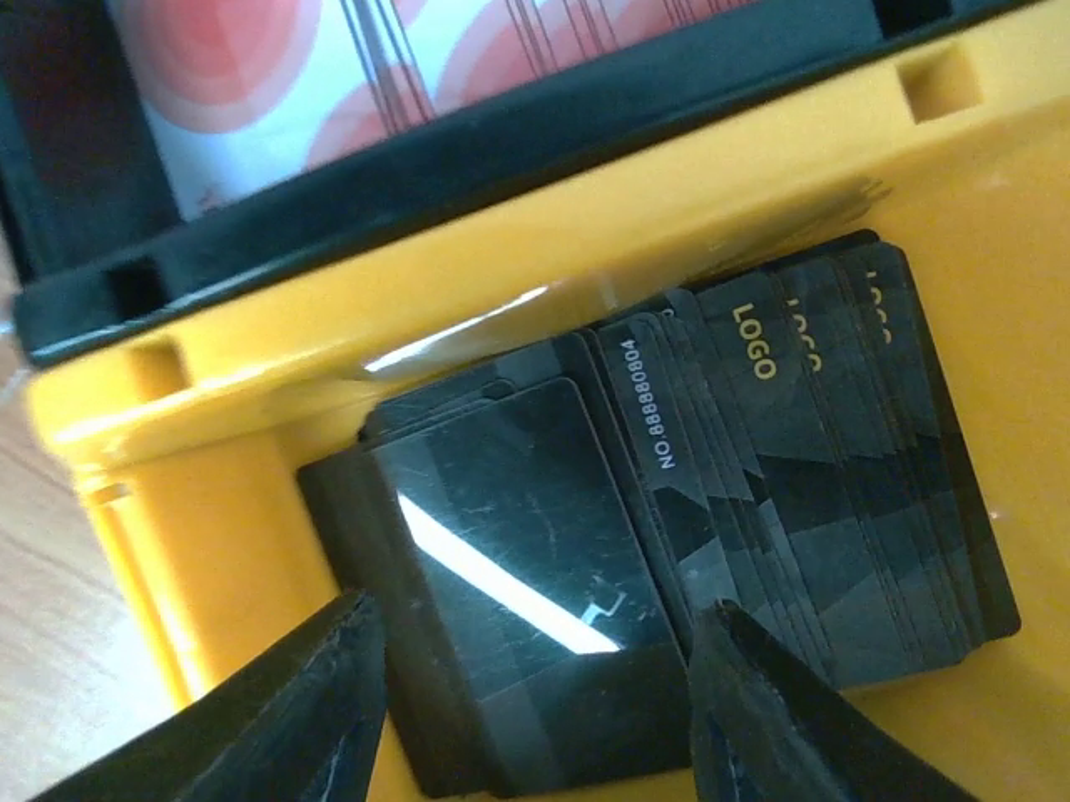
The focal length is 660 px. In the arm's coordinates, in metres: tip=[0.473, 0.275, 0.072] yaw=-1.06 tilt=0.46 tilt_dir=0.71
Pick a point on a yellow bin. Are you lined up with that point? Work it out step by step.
Yellow bin: at (933, 146)
Going straight down, the gripper lands at: (564, 547)
Error right in the picture ≈ 0.044 m
Error up in the picture ≈ 0.060 m
Picture right, in the arm's axes = (cos(yaw), sin(yaw)) = (cos(-1.06), sin(-1.06)) = (0.489, -0.872)
Picture up, in the arm's axes = (-sin(yaw), cos(yaw)) = (0.872, 0.489)
Move = error right × picture right + error up × picture up = 0.044 × (0.489, -0.872) + 0.060 × (0.872, 0.489) = (0.074, -0.009) m
Target = tip + move = (0.473, 0.275) + (0.074, -0.009) = (0.547, 0.266) m
Distance to move = √(0.074² + (-0.009)²) = 0.075 m
Lined up (within 0.02 m)? 0.075 ≥ 0.02, so no
